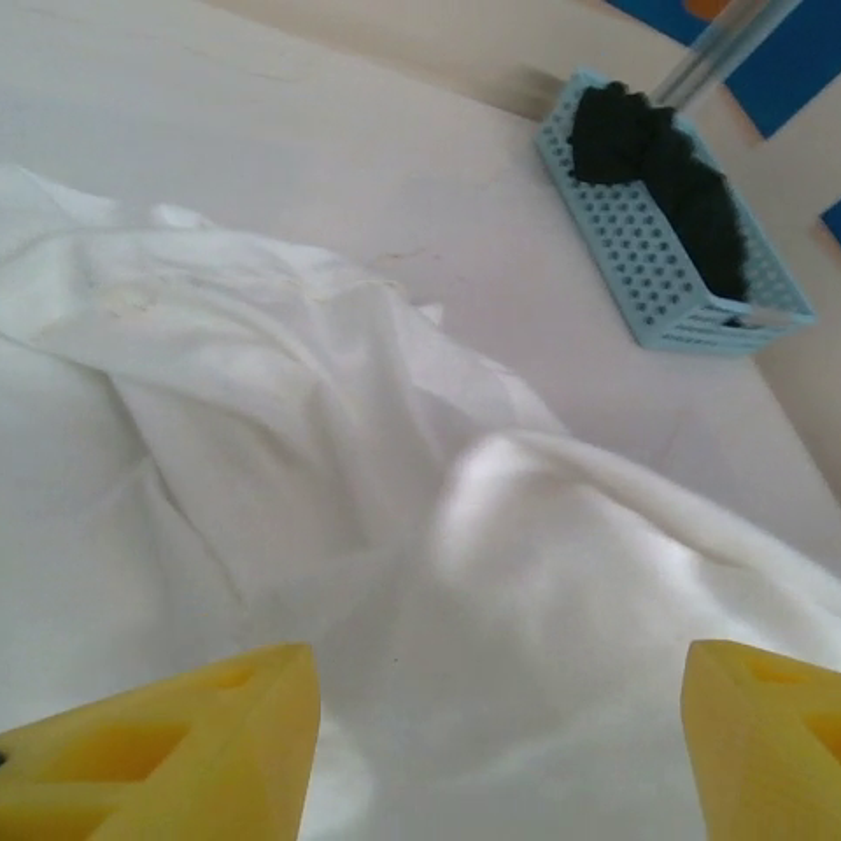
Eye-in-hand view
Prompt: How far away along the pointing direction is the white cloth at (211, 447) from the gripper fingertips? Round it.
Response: Approximately 18 cm

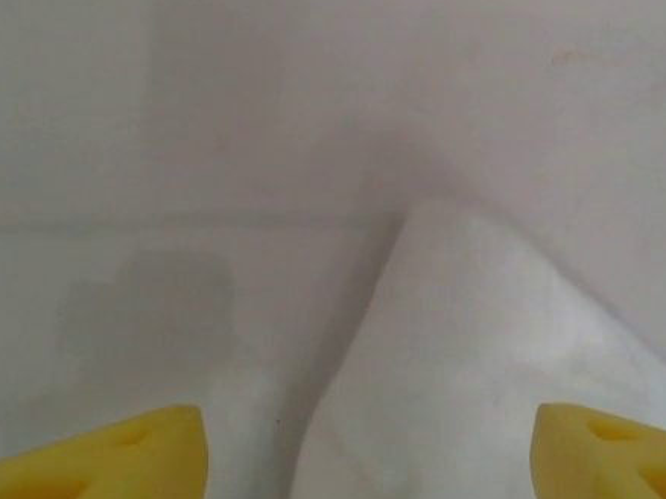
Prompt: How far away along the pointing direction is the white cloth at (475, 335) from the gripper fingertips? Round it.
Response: Approximately 4 cm

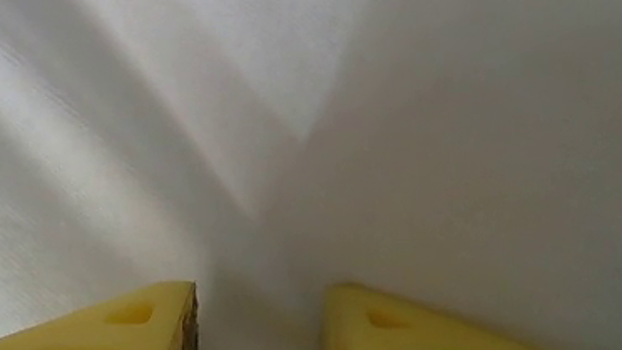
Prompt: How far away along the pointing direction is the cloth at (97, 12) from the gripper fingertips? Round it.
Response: Approximately 2 cm

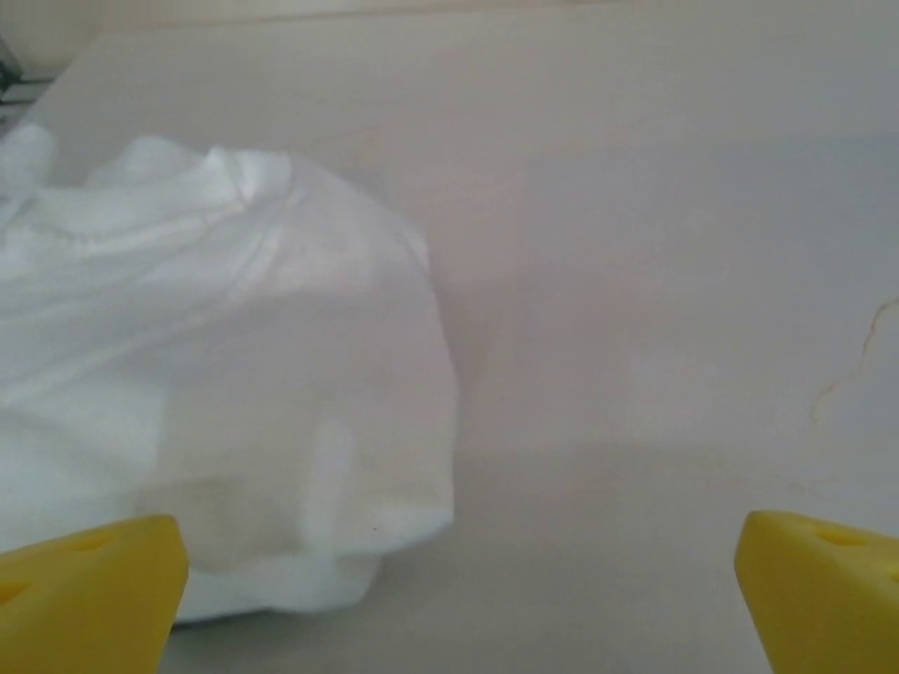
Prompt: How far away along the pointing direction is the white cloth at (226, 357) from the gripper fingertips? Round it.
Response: Approximately 5 cm

